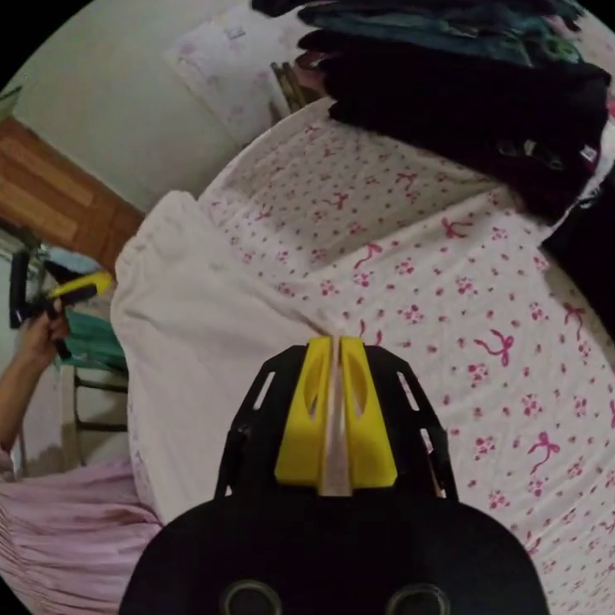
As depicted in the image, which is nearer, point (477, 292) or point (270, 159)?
point (477, 292)

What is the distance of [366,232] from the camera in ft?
0.969

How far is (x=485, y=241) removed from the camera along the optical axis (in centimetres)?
22.4

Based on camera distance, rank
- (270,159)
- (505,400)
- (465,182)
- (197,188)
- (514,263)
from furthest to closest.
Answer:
1. (197,188)
2. (270,159)
3. (465,182)
4. (514,263)
5. (505,400)

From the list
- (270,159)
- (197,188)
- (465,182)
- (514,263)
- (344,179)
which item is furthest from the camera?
(197,188)

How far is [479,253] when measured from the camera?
22.3 cm

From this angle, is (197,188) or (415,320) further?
(197,188)

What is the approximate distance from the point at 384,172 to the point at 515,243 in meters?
0.215

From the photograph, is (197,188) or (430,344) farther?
(197,188)

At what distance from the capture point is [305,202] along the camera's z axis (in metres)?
0.363

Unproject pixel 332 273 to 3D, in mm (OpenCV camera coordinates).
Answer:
(30, -43, 294)

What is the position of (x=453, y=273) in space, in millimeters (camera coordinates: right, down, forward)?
(162, -43, 230)

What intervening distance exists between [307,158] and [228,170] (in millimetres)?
240

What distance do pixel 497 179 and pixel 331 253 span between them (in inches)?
10.49

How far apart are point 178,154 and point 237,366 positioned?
1967 mm

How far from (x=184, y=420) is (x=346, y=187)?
433 millimetres

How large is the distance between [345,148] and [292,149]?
5.17 inches

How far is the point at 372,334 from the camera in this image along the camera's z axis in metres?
0.246

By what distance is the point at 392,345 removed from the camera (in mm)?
233

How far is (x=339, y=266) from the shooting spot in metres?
0.293

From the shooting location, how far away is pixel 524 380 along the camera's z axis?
159mm

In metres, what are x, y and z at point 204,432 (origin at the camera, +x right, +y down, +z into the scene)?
(-0.150, 0.169, 0.281)

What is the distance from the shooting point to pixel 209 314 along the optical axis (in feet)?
1.144
